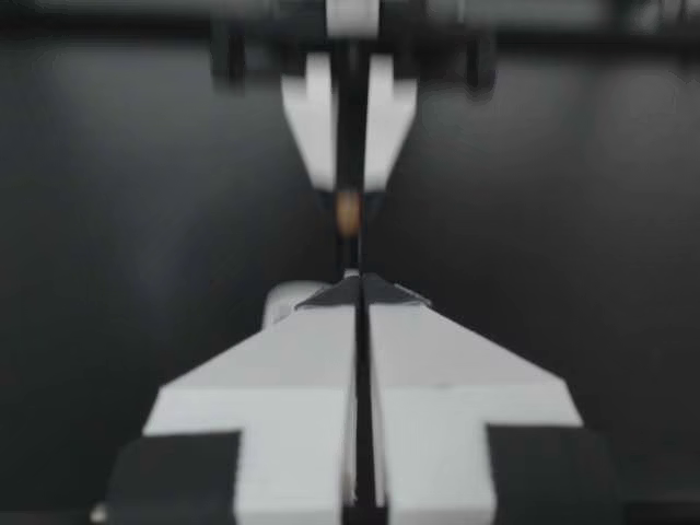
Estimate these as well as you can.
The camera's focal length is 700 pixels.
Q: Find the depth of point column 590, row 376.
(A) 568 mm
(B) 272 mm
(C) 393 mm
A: C
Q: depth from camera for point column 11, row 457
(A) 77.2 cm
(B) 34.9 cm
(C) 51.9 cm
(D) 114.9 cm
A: B
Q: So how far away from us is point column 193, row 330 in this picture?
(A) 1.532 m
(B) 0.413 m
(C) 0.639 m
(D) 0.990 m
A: B
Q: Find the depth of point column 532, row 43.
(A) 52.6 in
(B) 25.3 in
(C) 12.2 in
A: B
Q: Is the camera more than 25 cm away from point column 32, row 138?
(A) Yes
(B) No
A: A
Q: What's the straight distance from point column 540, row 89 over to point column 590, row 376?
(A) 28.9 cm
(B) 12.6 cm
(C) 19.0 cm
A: A
